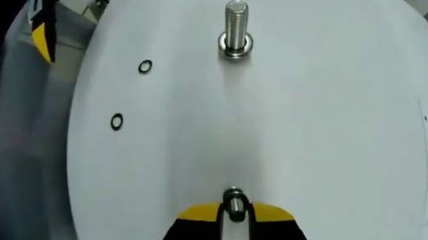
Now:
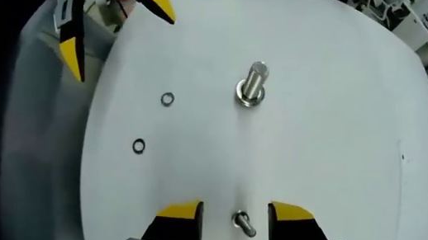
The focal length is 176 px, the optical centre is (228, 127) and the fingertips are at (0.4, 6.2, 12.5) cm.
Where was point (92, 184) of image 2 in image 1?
[78, 174]
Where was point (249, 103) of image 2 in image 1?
[235, 55]
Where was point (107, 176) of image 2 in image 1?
[89, 161]
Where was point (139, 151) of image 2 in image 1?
[117, 127]
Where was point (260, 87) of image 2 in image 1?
[244, 32]
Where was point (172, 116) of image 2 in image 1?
[150, 83]
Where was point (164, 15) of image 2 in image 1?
out of view
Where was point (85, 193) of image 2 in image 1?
[72, 184]
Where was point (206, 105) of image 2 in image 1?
[187, 66]
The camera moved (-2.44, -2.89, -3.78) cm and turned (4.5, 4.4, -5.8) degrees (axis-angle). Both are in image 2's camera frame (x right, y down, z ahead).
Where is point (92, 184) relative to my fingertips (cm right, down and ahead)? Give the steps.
In image 1: (78, 174)
Lens distortion: too large to triangulate
Depth ~ 17.2 cm
Right of the camera ~ -17.9 cm
Down from the camera ~ 7.5 cm
Offset = (right, down, depth) - fingertips = (-17.9, 7.5, 17.2) - (0.4, 6.2, 12.5) = (-18.3, 1.3, 4.7) cm
If I closed now, would that point be between the fingertips? no
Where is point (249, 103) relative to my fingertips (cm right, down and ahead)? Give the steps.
In image 1: (235, 55)
Lens distortion: too large to triangulate
Depth ~ 20.5 cm
Right of the camera = (x - centre x) * depth / focal length = (249 - 228) * 20.5 / 176 = 2.4 cm
Down from the camera = (y - centre y) * depth / focal length = (103 - 127) * 20.5 / 176 = -2.8 cm
Offset = (right, down, depth) - fingertips = (2.4, -2.8, 20.5) - (0.4, 6.2, 12.5) = (2.0, -9.0, 8.0) cm
If I closed now, would that point be between the fingertips? no
